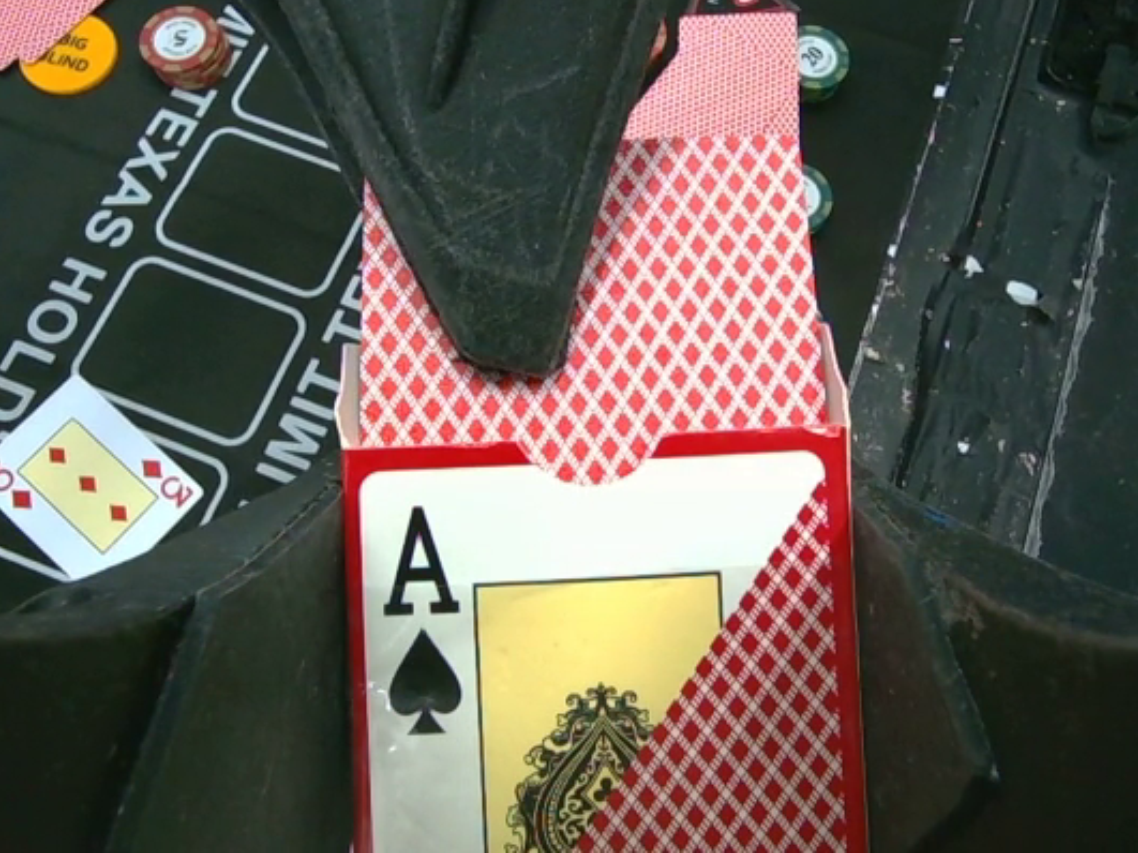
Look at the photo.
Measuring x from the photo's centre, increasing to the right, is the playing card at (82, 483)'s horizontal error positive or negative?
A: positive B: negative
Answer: B
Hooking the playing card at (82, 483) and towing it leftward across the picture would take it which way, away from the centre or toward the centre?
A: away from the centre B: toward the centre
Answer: A
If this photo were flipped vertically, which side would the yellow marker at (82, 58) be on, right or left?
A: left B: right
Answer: A
